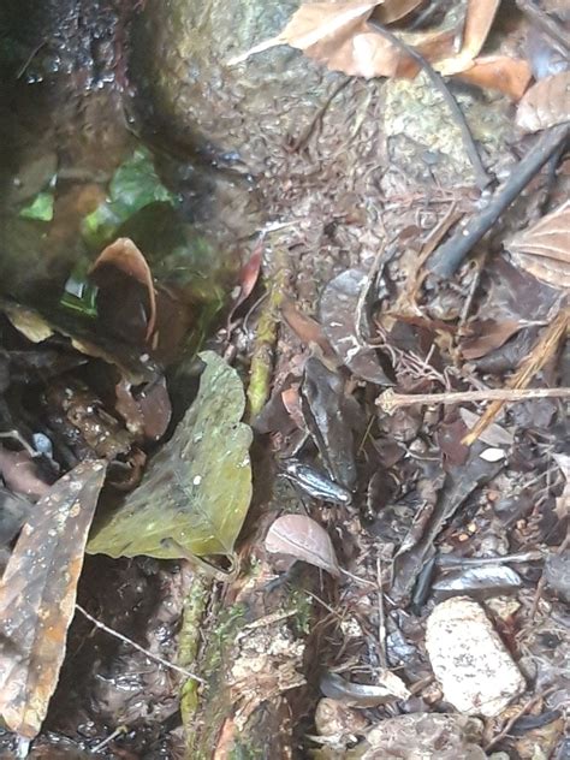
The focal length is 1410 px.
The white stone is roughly 27mm across.
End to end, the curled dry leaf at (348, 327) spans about 44mm.
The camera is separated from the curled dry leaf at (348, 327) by 563mm.
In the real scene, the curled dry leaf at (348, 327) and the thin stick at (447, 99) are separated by 98mm, point to point.
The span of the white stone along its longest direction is 46mm.
